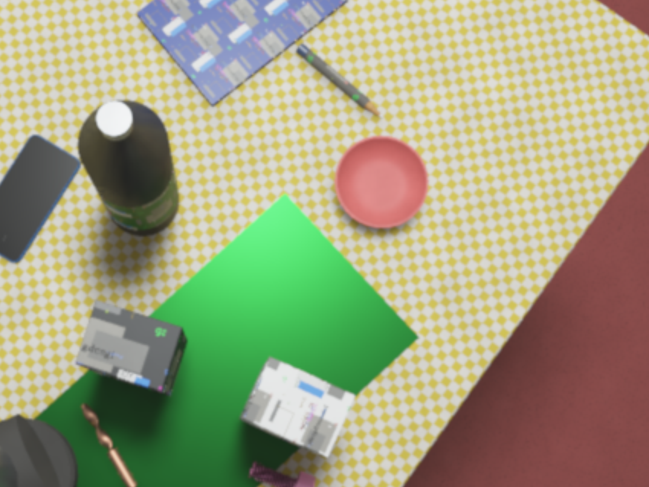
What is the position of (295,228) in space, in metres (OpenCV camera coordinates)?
(-0.035, -0.018, 1.158)

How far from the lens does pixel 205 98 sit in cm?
117.5

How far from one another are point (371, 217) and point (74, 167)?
0.359m

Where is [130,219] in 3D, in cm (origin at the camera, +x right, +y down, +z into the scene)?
(-21.1, -2.7, 104.1)

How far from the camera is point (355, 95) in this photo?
1.182 m

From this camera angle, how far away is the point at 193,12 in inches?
46.58

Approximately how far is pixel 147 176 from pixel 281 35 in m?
0.356

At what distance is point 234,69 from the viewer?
1175mm

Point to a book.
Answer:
(243,6)

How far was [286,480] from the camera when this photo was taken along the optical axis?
1078mm

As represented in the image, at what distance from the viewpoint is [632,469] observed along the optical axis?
2104 millimetres

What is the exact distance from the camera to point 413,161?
3.843 ft

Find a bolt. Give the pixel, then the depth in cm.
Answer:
(287,483), 107.6 cm

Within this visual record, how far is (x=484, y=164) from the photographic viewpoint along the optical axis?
3.928 feet
